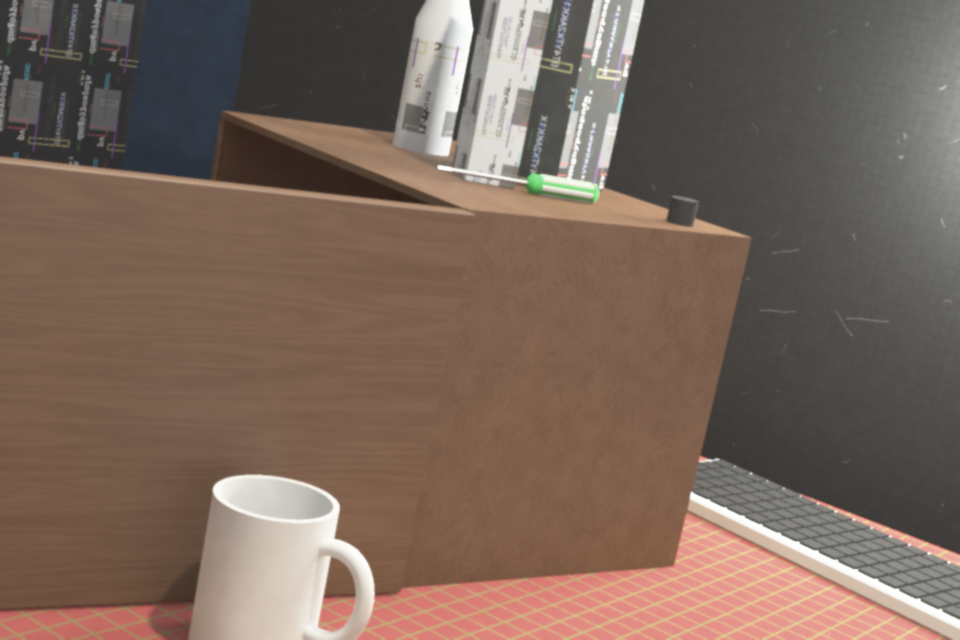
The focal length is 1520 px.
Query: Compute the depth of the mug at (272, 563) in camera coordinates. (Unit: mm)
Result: 839
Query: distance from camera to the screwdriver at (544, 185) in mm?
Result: 1102
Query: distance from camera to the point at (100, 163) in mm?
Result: 3620
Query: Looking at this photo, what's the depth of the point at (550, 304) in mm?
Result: 1020
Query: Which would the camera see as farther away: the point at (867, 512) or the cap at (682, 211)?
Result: point at (867, 512)
